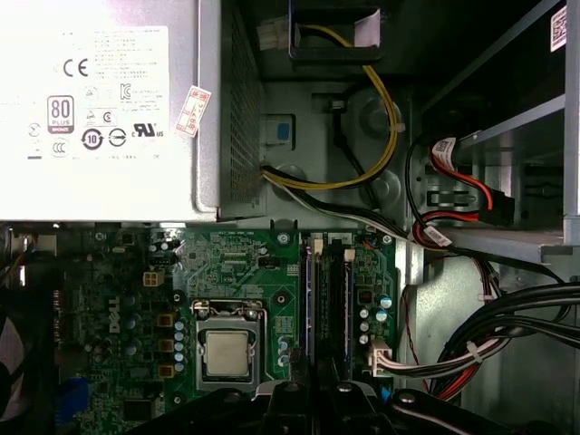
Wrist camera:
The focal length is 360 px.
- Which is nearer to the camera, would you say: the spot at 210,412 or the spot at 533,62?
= spot at 210,412
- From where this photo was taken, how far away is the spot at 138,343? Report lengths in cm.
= 25.8
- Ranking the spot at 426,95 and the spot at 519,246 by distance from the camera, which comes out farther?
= spot at 426,95
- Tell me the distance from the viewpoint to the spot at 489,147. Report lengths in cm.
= 18.5
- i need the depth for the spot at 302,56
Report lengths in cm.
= 11.4
